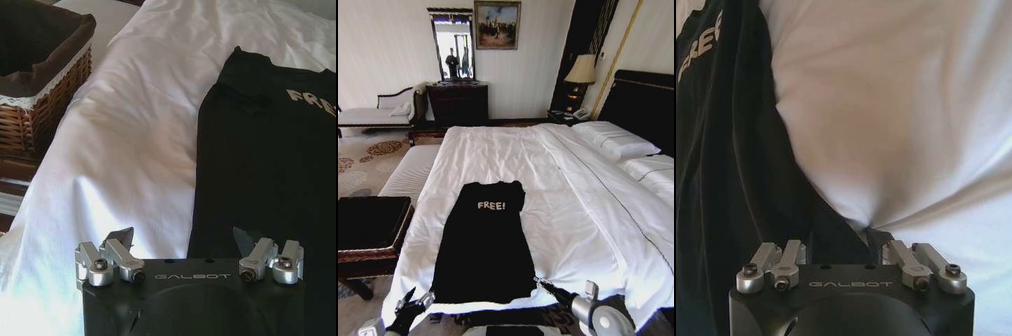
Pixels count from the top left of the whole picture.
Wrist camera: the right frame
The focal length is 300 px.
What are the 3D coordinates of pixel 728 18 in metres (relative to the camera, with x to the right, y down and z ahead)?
(-0.135, -0.175, 0.344)

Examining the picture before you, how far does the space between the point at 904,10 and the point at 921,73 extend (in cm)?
4.7

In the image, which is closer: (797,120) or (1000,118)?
(1000,118)

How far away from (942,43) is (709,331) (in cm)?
31.1

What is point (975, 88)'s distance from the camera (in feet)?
0.515

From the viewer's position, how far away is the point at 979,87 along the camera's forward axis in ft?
0.511

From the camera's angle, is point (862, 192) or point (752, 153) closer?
point (862, 192)

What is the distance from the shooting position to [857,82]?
20.3 centimetres

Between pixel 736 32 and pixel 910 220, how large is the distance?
292mm

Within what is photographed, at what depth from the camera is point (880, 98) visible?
0.625 ft

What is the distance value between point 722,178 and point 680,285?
0.435 feet

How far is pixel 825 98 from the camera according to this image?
220mm

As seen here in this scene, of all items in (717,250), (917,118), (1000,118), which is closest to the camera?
(1000,118)

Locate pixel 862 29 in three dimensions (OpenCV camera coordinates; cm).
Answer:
(1.3, -9.6, 21.0)

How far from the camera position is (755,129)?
0.266 metres

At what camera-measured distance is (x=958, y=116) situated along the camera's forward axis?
0.527 ft

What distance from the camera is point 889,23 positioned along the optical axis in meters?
0.196
